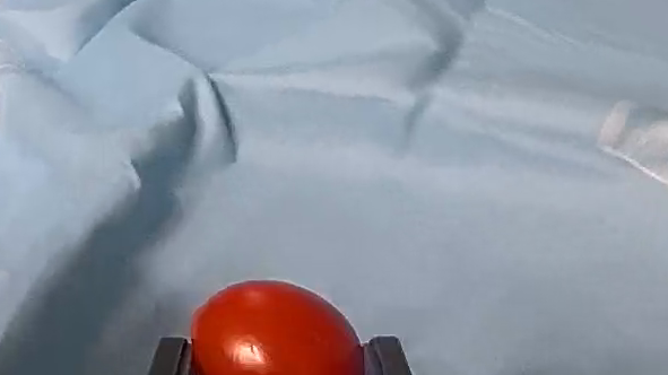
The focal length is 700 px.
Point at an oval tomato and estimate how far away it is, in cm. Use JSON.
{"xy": [277, 356], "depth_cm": 10.7}
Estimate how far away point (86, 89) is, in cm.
36.8
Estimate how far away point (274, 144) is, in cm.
33.2
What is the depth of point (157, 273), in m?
0.293
